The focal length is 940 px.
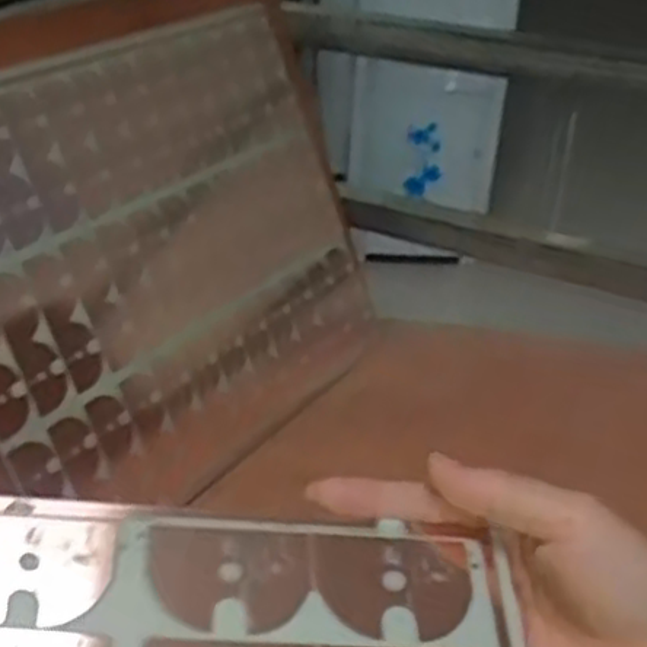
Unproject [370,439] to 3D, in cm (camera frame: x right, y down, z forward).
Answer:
(5.1, 12.5, 101.3)

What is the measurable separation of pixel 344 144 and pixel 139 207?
111.6cm

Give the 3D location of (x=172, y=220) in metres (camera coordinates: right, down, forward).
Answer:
(-0.142, -0.096, 0.886)

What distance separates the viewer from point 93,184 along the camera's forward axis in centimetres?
80.8

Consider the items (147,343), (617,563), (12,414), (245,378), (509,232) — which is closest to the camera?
(617,563)

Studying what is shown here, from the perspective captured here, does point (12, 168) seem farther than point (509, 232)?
No

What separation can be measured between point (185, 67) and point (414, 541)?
674mm

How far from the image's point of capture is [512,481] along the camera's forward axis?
0.338m

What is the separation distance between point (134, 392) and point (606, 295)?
53.0 cm

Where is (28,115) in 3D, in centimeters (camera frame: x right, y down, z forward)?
(-23.9, -16.8, 76.3)

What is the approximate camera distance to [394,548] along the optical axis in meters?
0.342

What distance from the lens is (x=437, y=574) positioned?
1.113 ft

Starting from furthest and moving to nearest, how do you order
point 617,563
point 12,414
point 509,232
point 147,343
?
point 509,232, point 147,343, point 12,414, point 617,563

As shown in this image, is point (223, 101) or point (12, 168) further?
point (223, 101)

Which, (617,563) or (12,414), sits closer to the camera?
(617,563)

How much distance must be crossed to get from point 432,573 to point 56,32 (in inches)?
26.17

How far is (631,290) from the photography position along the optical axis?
1.031 m

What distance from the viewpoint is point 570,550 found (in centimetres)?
33.1

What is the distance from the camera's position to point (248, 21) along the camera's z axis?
98.6 centimetres

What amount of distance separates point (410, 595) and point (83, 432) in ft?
1.600

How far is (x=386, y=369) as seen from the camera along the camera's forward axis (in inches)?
42.37

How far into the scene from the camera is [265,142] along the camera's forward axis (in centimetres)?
98.4

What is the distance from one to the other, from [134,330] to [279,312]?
0.208 meters
